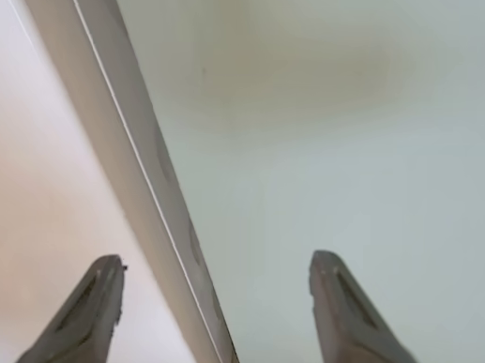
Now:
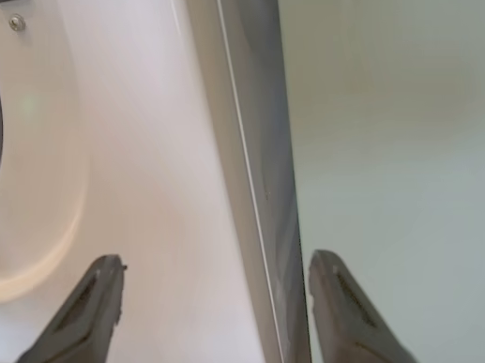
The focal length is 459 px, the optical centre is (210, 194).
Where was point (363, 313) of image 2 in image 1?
on the gripper
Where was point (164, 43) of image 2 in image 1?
[9, 38]
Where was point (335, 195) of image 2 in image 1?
[213, 172]
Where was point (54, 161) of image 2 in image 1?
out of view
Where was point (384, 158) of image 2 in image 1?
[249, 131]
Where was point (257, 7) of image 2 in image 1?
out of view
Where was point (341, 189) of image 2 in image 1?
[217, 166]
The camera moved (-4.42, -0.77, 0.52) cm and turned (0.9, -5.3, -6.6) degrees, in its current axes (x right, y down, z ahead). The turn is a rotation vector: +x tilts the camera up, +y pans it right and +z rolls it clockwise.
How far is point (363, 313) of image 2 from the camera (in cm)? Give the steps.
In image 1: it moves with the camera, so can't triangulate
Estimated depth ≈ 8.8 cm
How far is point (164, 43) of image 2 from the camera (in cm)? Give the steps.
In image 1: (9, 38)
Lens distortion: small
With the camera's turn undone = (9, 38) rotated by (-0.9, 5.3, 6.6) degrees = (76, 32)
Shift in x = 76 - 164 = -88 px
Pixels from centre = 76 - 210 = -134 px
Depth = (focal length * move right - pixels from centre * move ahead) / shift = (459 * (-4.42) - (-134) * 0.52) / (-88) = (-2028.78 - (-69.68)) / (-88) = -1959.1 / (-88) = 22.3 cm
